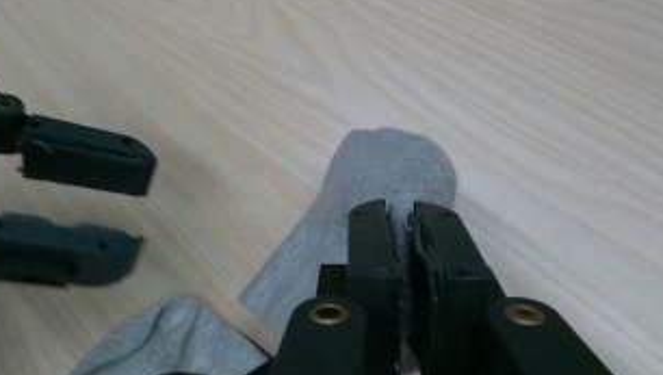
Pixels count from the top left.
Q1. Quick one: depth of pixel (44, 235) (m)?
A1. About 0.135 m.

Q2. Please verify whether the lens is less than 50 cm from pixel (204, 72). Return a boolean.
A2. True

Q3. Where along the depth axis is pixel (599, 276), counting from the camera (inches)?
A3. About 6.6 in.

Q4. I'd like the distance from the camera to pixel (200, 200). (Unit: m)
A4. About 0.214 m.

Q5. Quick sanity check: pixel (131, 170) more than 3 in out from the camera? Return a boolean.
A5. True

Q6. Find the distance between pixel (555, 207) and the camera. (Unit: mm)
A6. About 183 mm.

